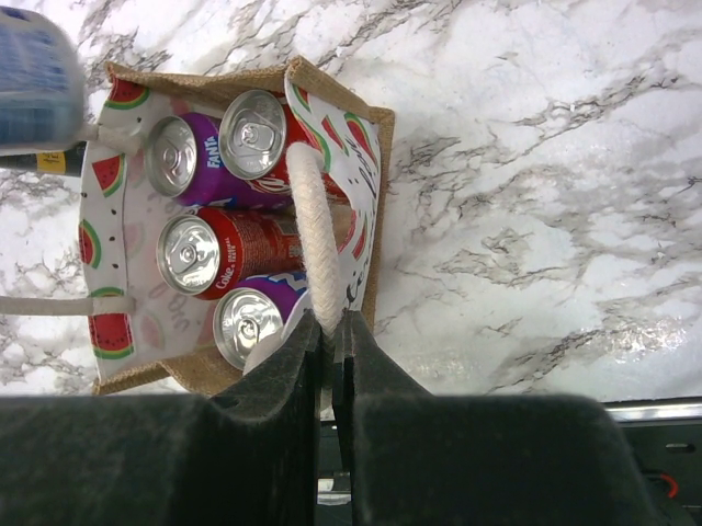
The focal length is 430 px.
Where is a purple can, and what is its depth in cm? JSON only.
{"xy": [255, 311], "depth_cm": 26.8}
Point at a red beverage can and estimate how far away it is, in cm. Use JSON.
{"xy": [213, 247], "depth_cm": 27.8}
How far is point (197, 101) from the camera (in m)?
0.29
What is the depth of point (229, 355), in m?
0.28
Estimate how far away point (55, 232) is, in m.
0.51
